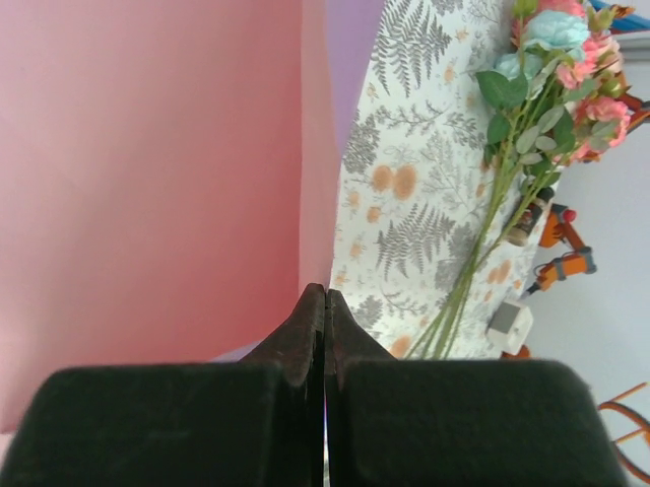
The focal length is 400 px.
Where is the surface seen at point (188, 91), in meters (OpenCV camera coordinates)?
(-0.091, -0.105, 0.271)

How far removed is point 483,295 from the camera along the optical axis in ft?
2.24

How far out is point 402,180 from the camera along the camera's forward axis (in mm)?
445

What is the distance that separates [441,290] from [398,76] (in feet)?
1.04

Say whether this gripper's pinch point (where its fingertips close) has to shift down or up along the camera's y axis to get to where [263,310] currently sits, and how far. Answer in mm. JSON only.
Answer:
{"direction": "down", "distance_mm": 45}

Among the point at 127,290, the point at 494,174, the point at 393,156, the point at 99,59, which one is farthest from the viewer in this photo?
the point at 494,174

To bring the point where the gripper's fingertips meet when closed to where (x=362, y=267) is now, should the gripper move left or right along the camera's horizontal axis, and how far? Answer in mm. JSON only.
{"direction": "right", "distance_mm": 45}

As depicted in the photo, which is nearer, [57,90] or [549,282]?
[57,90]

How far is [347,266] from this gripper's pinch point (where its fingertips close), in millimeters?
282

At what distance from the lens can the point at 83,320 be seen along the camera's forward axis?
0.929ft

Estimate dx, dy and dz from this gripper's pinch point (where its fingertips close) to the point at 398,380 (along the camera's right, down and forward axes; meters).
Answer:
(0.005, -0.008, -0.117)

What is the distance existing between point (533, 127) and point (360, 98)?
27.8 centimetres

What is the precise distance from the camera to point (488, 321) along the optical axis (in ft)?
2.40

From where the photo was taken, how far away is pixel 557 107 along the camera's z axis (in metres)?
0.53

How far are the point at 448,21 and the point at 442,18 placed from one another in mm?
11

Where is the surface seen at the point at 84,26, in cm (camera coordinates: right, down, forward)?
(-13.3, -12.2, 22.1)

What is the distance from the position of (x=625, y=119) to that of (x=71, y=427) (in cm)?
70.3

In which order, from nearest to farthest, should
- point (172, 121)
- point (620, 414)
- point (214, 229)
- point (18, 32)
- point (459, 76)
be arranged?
1. point (18, 32)
2. point (172, 121)
3. point (214, 229)
4. point (459, 76)
5. point (620, 414)

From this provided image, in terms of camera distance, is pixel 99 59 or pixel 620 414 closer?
pixel 99 59

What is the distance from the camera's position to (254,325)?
1.248ft

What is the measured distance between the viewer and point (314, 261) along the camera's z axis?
1.325 ft

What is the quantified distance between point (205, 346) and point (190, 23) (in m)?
0.26

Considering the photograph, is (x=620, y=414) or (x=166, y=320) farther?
(x=620, y=414)

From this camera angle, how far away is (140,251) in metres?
0.29

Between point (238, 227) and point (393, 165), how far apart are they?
0.620ft

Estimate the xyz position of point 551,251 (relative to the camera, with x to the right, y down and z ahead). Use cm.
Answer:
(48.2, 1.4, 82.4)

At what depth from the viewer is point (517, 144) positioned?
517 mm
